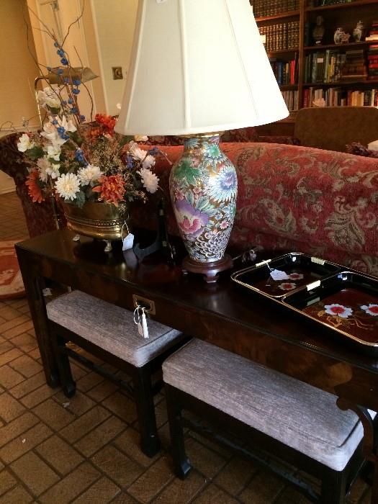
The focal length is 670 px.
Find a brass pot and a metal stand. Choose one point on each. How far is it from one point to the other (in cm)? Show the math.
Brass pot: at (98, 220), depth ≈ 187.7 cm
Metal stand: at (159, 239), depth ≈ 186.6 cm
Offset in the image plane ≈ 18.1 cm
Depth offset = 187.7 - 186.6 = 1.1 cm
Straight-line distance = √(offset in the image plane² + depth offset²) = √(18.1² + 1.1²) = 18.1 cm
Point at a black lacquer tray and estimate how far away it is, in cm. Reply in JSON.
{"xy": [287, 265], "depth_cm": 170.5}
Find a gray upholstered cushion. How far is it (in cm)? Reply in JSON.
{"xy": [266, 401], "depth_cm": 157.2}
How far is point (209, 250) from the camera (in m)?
1.665
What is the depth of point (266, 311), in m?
1.519
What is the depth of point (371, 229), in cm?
158.4
